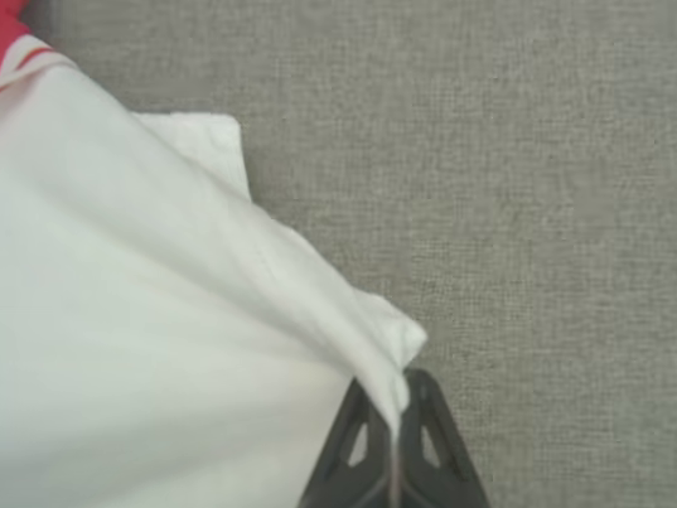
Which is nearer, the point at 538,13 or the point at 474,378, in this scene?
the point at 474,378

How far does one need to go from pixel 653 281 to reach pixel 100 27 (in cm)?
18.9

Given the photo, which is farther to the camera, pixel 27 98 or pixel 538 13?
pixel 538 13

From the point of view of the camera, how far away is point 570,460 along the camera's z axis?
0.15 m

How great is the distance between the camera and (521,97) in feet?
0.62

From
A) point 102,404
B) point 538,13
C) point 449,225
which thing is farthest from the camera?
point 538,13

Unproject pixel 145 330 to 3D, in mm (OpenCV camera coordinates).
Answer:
(-41, 17, 134)

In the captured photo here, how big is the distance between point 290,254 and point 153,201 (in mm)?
36

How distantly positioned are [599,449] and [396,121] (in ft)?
0.36

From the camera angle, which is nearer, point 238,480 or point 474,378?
point 238,480

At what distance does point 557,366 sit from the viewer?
0.16 metres

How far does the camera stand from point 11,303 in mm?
138

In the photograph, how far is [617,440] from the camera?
0.15 meters

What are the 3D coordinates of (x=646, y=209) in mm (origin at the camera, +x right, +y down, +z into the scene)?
(87, -12, 172)

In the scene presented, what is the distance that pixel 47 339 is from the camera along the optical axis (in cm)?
13.5

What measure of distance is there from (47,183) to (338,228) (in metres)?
0.07

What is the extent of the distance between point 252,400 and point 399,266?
0.205ft

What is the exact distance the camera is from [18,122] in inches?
6.22

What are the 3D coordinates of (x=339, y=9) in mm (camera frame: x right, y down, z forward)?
(1, -78, 208)

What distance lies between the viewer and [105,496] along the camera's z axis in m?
0.14

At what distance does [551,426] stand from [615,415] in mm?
17

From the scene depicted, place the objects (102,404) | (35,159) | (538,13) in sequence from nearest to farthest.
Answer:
(102,404) → (35,159) → (538,13)

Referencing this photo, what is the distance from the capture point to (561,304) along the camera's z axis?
6.45 inches
